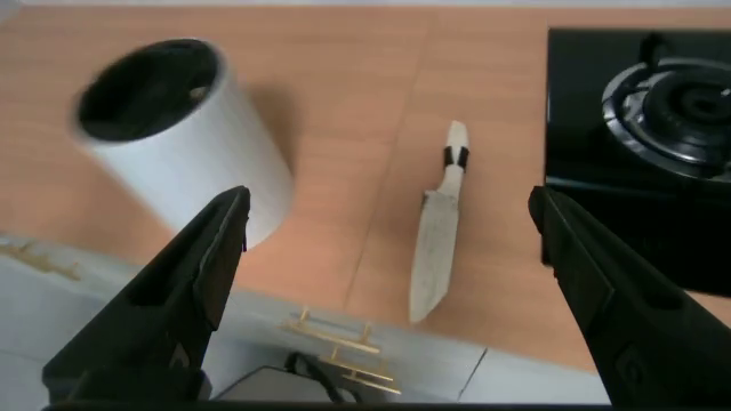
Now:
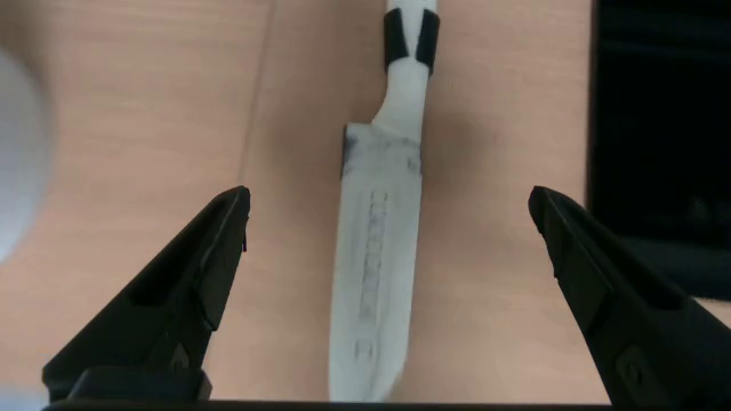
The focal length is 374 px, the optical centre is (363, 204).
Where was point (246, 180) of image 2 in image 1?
[376, 213]
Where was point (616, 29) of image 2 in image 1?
[560, 155]
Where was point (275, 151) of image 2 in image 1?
[390, 201]
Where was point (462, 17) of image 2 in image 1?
[482, 149]
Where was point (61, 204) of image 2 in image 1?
[293, 218]
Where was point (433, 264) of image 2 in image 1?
[463, 254]
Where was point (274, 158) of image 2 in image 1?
[390, 204]
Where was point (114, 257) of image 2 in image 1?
[314, 241]
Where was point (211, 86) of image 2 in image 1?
[363, 174]
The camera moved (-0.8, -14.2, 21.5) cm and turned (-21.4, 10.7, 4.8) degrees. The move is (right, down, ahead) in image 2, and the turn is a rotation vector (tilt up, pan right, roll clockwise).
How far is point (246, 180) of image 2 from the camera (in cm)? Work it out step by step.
Match in image 1: (376, 213)
Lens distortion: small
With the camera's turn undone = (376, 213) rotated by (21.4, -10.7, -4.8) degrees = (298, 69)
Shift in y = 69 - 180 = -111 px
Pixels from centre = 69 - 204 = -135 px
Depth = (focal length · move down - pixels from centre · move ahead) / shift = (374 · (-14.2) - (-135) · 21.5) / (-111) = (-5310.8 - (-2902.5)) / (-111) = -2408.3 / (-111) = 21.7 cm
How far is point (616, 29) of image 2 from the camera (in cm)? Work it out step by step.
Match in image 1: (560, 155)
Lens distortion: small
With the camera's turn undone = (560, 155) rotated by (21.4, -10.7, -4.8) degrees = (486, -7)
Shift in x = 486 - 616 = -130 px
Pixels from centre = 486 - 363 = 123 px
Depth = (focal length · move right - pixels from centre · move ahead) / shift = (374 · (-0.8) - 123 · 21.5) / (-130) = (-299.2 - 2644.5) / (-130) = -2943.7 / (-130) = 22.6 cm
